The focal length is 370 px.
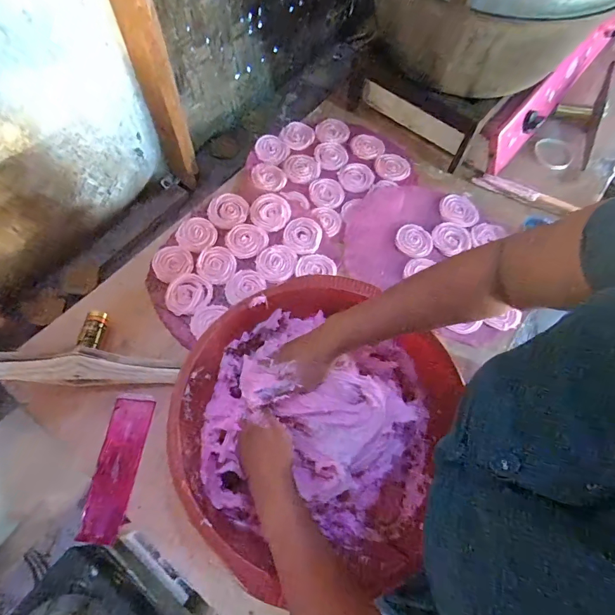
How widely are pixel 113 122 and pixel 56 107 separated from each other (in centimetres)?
10.2

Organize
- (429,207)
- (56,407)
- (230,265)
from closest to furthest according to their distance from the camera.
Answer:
(56,407) → (230,265) → (429,207)

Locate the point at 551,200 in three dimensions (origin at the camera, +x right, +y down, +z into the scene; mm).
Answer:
(517, -228, 780)

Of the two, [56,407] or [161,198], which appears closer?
[56,407]

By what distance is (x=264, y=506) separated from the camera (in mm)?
421

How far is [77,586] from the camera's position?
0.80 meters

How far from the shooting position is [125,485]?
53.3 centimetres

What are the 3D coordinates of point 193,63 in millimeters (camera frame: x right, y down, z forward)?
(-248, -528, 796)

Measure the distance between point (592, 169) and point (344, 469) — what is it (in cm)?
88.9

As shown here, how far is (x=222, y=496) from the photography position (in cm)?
46.7

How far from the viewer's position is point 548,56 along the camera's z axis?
62.2cm

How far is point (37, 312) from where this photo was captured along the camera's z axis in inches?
27.70

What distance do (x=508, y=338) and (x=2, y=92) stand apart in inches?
34.87

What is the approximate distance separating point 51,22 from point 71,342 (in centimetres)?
46.2

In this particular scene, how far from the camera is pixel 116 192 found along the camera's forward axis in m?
0.77

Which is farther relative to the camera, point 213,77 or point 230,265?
point 213,77

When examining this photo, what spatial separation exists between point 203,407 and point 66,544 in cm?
76.8

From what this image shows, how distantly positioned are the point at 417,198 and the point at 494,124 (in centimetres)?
20.4

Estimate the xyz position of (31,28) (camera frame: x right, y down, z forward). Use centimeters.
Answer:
(-37.4, -37.8, 49.8)

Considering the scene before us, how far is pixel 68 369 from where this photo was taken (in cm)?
53.3

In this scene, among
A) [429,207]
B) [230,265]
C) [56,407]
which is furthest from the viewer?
[429,207]

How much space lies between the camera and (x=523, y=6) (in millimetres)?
516

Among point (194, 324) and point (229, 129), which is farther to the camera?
point (229, 129)
